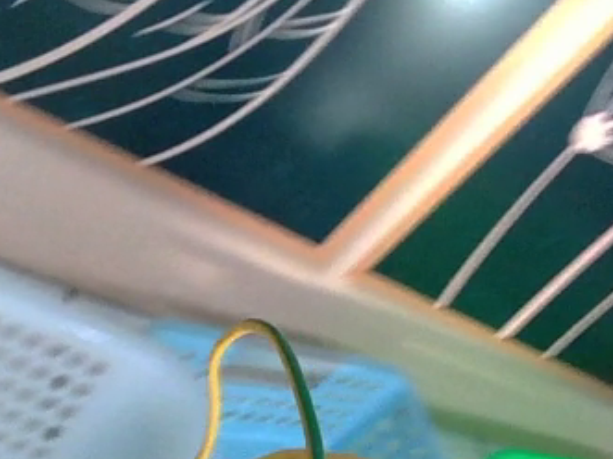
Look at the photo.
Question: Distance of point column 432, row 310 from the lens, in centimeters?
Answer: 54.5

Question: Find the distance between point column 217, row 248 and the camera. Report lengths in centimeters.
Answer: 47.2

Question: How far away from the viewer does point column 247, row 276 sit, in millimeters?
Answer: 492

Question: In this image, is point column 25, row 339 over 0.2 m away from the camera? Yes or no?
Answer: yes

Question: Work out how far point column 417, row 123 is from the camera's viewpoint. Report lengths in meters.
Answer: 0.432

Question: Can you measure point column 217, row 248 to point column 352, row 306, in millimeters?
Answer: 115

